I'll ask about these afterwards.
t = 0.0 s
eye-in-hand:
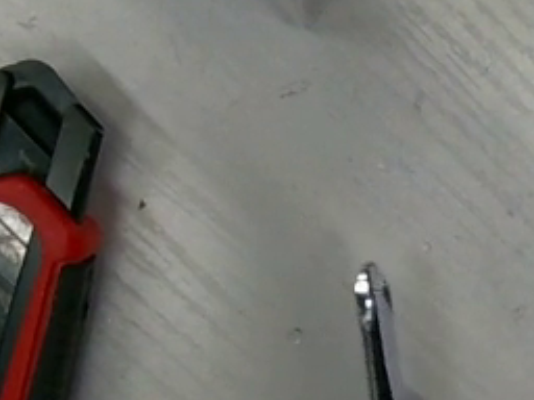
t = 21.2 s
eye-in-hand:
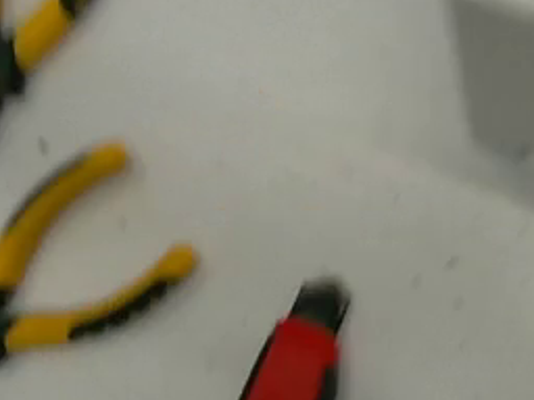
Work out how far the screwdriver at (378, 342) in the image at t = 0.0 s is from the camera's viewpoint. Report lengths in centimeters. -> 13.6
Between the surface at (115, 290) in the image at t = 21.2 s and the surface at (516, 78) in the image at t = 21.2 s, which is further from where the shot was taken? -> surface at (115, 290) in the image at t = 21.2 s
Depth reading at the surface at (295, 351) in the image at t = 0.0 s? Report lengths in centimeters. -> 14.3
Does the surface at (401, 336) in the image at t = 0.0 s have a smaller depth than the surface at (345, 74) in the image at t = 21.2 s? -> yes
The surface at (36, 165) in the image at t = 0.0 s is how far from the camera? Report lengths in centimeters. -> 12.9
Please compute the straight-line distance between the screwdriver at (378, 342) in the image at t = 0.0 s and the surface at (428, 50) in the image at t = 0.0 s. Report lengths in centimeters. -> 4.9
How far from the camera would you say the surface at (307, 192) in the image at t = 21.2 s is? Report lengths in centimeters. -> 30.4
